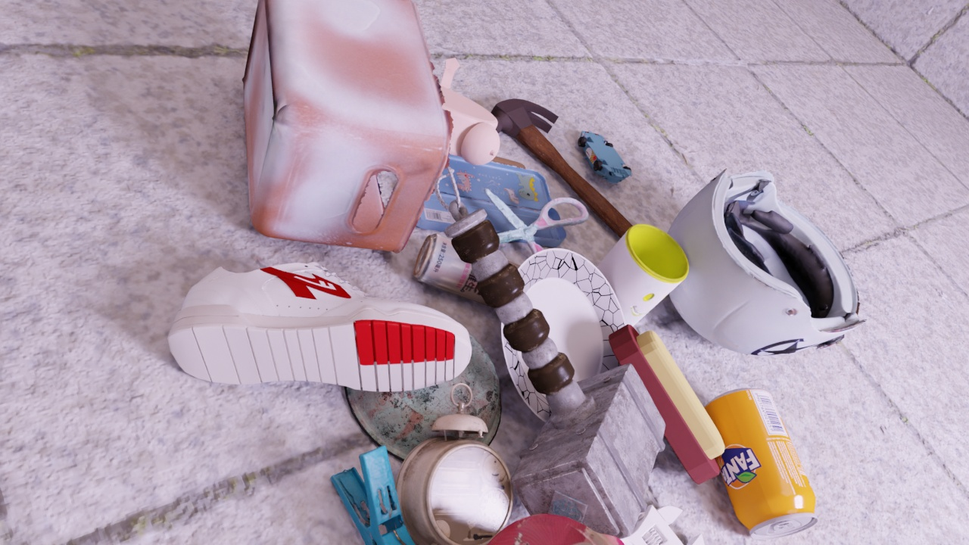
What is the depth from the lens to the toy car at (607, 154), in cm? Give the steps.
Edges: (583, 131), (620, 181)
Physical size across the line of sight ≈ 9.2 cm
Apparent size = √((620 − 583)² + (181 − 131)²) = 62 px
Focal length ≈ 690 px
Distance = focal length × physical size / apparent size = 690 × 9.2 / 62 = 102.4 cm
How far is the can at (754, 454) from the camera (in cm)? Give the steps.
Edges: (730, 391), (788, 534)
Physical size across the line of sight ≈ 16.3 cm
Apparent size = √((788 − 730)² + (534 − 391)²) = 154 px
Distance = focal length × physical size / apparent size = 690 × 16.3 / 154 = 73.0 cm
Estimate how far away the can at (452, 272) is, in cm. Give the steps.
Edges: (412, 275), (482, 299)
Physical size across the line of sight ≈ 7.9 cm
Apparent size = √((482 − 412)² + (299 − 275)²) = 74 px
Distance = focal length × physical size / apparent size = 690 × 7.9 / 74 = 73.7 cm
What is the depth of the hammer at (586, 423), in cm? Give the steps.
Edges: (448, 165), (542, 512)
Physical size across the line of sight ≈ 31.1 cm
Apparent size = √((542 − 448)² + (512 − 165)²) = 360 px
Distance = focal length × physical size / apparent size = 690 × 31.1 / 360 = 59.6 cm
